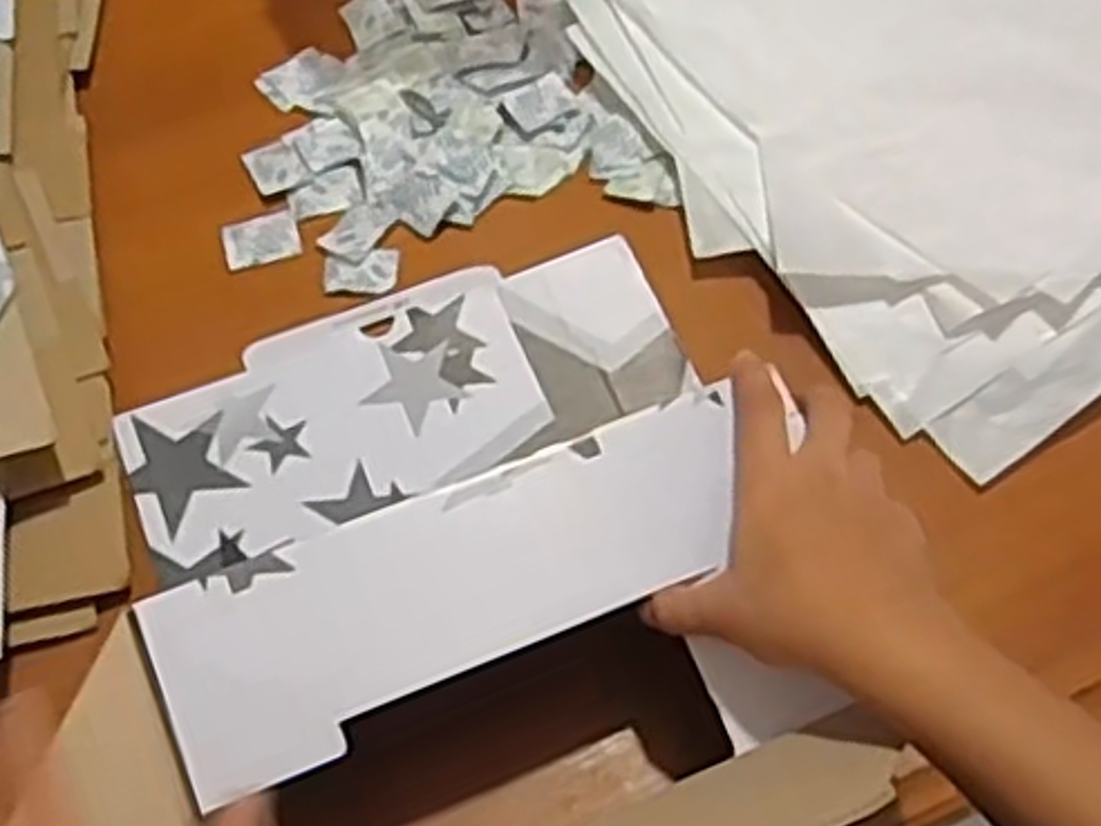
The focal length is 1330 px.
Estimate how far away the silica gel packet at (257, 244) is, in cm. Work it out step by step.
Edge pixels: (223, 252), (299, 230)
Physical size ~ 4.3 cm
Size in the image = sqrt((299 - 223)**2 + (252 - 230)**2) = 79 px
Depth = focal length * physical size / size in the image = 1330 * 4.3 / 79 = 72.4 cm
